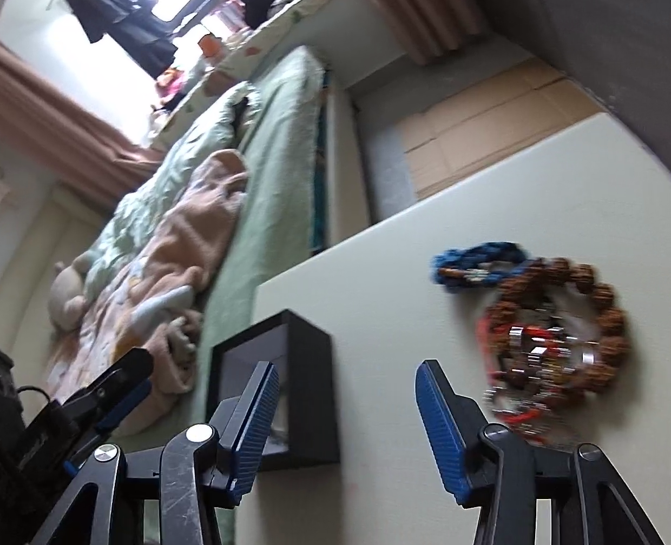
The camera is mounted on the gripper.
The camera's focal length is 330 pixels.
<question>Find the depth of point 398,104.</question>
<answer>approximately 53.6 inches</answer>
<question>How much is the distance from the box at pixel 308,389 to point 398,104?</question>
<answer>approximately 56.8 inches</answer>
<question>Looking at this photo, is point 352,304 or the box at pixel 308,389 farther from where the picture was taken?</question>
<answer>point 352,304</answer>
